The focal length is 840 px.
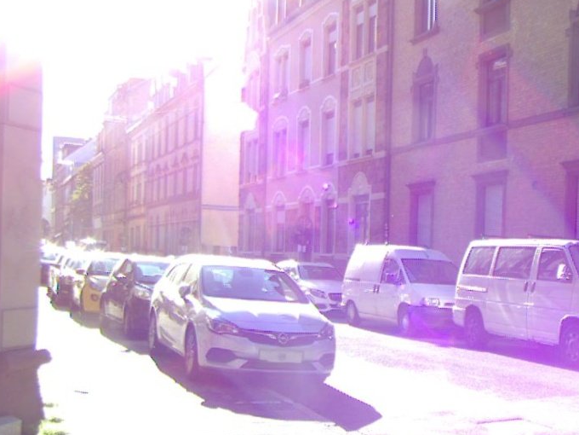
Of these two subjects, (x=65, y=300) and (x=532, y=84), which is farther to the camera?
(x=65, y=300)

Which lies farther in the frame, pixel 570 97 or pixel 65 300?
pixel 65 300

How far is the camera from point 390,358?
12.3 metres

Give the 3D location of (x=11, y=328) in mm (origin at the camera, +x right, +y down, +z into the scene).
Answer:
(-2154, 840, 6810)

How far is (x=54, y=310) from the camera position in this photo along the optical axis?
20.1m

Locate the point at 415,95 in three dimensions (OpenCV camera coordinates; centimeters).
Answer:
(404, -371, 2660)

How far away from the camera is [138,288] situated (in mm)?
15191

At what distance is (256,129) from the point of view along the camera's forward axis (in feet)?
135

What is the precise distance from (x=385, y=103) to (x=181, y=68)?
34.0 metres

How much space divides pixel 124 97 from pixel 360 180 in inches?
2129

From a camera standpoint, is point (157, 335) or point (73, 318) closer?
point (157, 335)

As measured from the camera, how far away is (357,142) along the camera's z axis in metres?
30.0

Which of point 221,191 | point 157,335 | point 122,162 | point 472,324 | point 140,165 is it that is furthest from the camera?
point 122,162

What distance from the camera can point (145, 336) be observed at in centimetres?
1282

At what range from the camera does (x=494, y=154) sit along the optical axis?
71.9ft

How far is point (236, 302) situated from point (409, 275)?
7.90 m

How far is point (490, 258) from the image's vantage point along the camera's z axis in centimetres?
1440

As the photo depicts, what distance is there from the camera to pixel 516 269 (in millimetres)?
14092

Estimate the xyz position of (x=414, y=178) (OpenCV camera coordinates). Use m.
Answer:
(3.89, -1.15, 25.81)

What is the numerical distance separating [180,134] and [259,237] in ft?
63.2

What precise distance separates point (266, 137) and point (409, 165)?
48.5ft

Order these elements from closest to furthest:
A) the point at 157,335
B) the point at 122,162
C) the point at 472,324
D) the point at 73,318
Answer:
the point at 157,335
the point at 472,324
the point at 73,318
the point at 122,162

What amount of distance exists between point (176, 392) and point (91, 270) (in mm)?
11221
